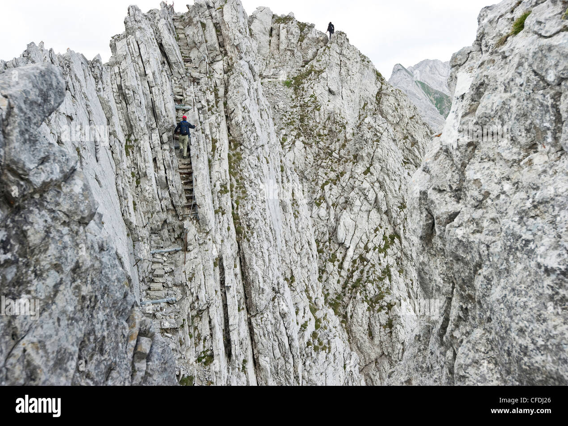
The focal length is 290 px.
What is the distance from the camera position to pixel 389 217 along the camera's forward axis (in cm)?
3603

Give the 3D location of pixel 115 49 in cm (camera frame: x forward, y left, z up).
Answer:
(2319, 1335, 1300)

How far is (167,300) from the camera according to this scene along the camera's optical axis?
787 inches

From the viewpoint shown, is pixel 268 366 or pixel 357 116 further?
pixel 357 116

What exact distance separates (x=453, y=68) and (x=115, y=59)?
2302 cm

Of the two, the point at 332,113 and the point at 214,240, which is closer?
the point at 214,240

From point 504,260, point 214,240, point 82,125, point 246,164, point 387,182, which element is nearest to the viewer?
point 504,260

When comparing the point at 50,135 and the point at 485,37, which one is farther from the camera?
the point at 50,135

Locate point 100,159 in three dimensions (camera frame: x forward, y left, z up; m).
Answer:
(17.55, 11.05, 3.22)

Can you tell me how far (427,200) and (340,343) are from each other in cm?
2345

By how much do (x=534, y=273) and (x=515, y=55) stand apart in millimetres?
6293

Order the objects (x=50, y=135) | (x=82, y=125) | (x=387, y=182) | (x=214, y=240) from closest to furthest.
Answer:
(x=50, y=135)
(x=82, y=125)
(x=214, y=240)
(x=387, y=182)

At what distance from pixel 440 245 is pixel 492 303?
104 inches

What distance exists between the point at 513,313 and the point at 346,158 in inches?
1305

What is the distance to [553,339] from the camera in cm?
649

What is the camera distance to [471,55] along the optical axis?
11210mm

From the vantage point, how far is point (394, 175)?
3756 centimetres

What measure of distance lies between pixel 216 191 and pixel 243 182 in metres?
3.02

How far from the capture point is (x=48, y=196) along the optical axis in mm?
8805

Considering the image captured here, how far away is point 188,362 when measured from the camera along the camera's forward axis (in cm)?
1908

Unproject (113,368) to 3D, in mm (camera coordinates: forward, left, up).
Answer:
(9590, 5595, -5111)

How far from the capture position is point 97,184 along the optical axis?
52.8ft
